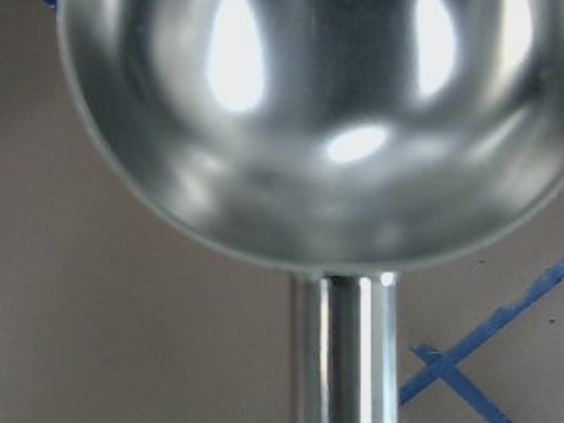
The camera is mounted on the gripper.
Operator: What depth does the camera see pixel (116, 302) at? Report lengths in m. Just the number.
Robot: 0.369
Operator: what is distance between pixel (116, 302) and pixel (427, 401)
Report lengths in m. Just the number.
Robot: 0.172
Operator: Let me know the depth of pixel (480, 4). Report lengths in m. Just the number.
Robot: 0.155
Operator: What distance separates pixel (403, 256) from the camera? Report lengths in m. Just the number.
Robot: 0.147
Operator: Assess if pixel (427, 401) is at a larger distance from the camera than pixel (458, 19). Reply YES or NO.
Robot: YES
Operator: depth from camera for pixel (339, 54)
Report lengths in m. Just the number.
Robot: 0.152
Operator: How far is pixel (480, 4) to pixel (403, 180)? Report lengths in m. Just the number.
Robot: 0.039
